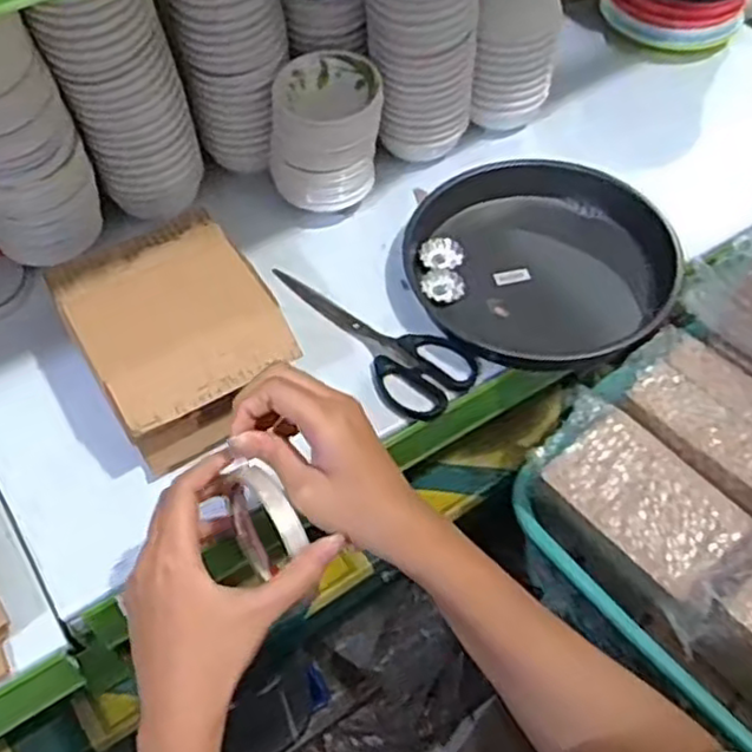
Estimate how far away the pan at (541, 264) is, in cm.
64.2
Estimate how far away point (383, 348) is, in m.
0.624
